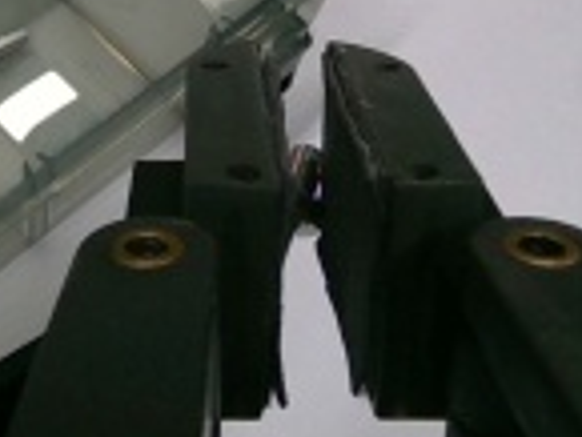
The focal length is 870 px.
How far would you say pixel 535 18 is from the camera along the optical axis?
0.253 m

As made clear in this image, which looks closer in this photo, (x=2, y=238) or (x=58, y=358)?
(x=58, y=358)

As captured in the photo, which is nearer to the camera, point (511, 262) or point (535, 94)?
point (511, 262)

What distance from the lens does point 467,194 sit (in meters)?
0.080

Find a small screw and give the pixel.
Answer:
(307, 178)

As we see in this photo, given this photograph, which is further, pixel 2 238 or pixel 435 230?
pixel 2 238

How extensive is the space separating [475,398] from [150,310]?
3.2cm

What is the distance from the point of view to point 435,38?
0.790 feet

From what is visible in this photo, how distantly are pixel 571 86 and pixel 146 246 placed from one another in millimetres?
199

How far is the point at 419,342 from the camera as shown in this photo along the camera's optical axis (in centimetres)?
8.3

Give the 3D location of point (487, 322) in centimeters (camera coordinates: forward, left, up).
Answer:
(7.3, -1.6, -0.8)

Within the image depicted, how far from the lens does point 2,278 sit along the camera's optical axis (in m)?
0.185

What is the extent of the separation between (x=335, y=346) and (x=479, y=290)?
0.417ft

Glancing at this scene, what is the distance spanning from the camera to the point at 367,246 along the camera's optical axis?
0.273ft

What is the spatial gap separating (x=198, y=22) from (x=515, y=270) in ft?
0.397

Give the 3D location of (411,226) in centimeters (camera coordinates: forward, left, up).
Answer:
(7.9, -1.1, -0.1)

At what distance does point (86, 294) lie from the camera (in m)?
0.068

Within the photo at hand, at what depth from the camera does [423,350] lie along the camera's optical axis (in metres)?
0.084
